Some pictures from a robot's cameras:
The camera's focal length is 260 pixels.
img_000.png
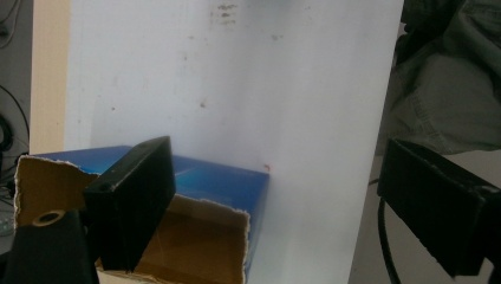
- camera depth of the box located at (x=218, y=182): 0.30 metres.
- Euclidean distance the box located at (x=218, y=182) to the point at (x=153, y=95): 0.20 metres.
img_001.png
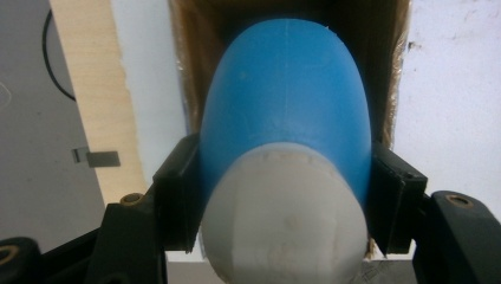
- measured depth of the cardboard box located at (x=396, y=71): 0.11 metres.
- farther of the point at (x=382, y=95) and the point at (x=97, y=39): The point at (x=97, y=39).
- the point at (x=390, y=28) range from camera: 0.11 metres.
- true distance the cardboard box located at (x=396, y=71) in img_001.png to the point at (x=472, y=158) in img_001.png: 0.25 metres.
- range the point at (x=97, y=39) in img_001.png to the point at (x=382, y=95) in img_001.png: 0.31 metres.
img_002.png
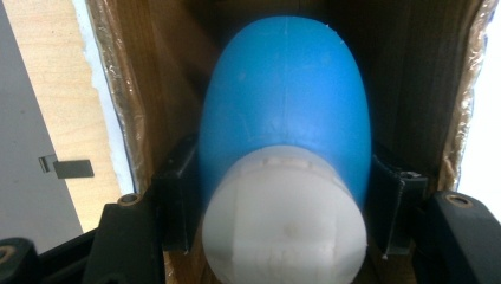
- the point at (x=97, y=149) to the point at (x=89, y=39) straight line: 0.12 metres.
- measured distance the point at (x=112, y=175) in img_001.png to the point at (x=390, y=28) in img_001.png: 0.35 metres.
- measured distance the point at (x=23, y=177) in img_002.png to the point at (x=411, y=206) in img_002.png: 1.40 metres.
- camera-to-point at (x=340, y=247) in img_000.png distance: 0.38 metres.
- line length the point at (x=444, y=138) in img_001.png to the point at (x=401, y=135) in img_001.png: 0.05 metres.
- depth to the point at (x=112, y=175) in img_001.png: 0.35 metres.
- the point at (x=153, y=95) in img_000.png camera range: 0.40 metres.
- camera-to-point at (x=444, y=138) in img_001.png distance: 0.27 metres.
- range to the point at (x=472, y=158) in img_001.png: 0.28 metres.
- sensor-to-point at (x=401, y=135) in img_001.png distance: 0.28 metres.
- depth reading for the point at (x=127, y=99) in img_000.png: 0.41 metres.
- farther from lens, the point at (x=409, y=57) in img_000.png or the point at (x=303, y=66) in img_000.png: The point at (x=409, y=57) in img_000.png.
